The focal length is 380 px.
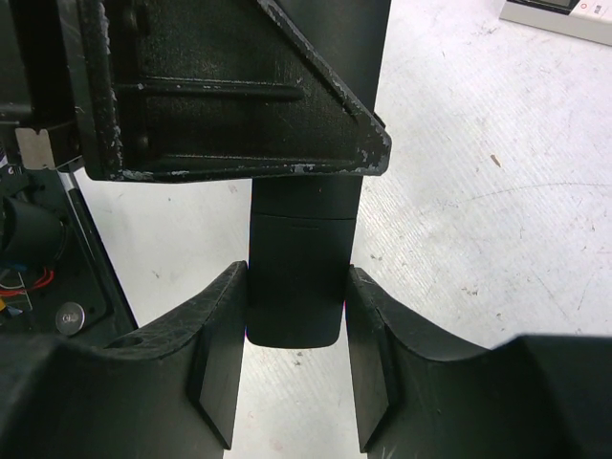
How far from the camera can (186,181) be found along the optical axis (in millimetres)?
102

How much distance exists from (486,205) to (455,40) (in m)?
0.157

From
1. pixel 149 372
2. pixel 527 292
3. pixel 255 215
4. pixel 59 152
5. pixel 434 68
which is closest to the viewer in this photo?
pixel 149 372

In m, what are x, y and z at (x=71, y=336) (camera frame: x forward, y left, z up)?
(0.345, 0.216, -0.100)

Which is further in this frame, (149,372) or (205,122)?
(205,122)

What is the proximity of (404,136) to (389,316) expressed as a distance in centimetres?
27.0

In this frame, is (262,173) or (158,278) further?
(158,278)

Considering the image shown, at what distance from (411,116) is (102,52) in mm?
296

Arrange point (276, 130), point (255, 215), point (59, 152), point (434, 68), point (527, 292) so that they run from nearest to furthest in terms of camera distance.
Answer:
1. point (59, 152)
2. point (276, 130)
3. point (255, 215)
4. point (527, 292)
5. point (434, 68)

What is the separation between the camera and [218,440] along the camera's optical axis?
9.9cm

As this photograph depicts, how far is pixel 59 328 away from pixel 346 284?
0.322 metres

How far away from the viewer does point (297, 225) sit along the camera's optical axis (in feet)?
0.444

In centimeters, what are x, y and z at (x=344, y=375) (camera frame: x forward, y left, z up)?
(30.4, -3.3, -11.9)

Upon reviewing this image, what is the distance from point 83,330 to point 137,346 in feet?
1.088

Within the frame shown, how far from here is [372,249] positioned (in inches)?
12.59

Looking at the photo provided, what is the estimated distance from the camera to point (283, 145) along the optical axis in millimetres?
110

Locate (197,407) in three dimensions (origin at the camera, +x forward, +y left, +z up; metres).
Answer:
(0.078, 0.022, -0.038)

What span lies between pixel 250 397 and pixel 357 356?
8.77 inches

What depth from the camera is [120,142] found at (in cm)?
9.2

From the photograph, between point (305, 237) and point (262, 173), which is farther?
point (305, 237)

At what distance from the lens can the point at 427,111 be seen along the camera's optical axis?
1.097ft

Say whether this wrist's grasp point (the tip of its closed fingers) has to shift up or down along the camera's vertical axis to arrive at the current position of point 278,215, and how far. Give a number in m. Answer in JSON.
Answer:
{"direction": "up", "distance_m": 0.023}

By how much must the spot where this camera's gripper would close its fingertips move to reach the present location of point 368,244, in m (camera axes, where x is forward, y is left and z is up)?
(0.172, -0.058, 0.005)

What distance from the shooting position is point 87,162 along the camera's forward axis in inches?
3.65

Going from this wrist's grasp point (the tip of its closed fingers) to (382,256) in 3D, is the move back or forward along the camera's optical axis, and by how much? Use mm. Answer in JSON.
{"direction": "forward", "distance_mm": 168}

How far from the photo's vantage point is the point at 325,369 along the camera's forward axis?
307mm

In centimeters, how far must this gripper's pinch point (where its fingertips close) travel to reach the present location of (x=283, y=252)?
1.4
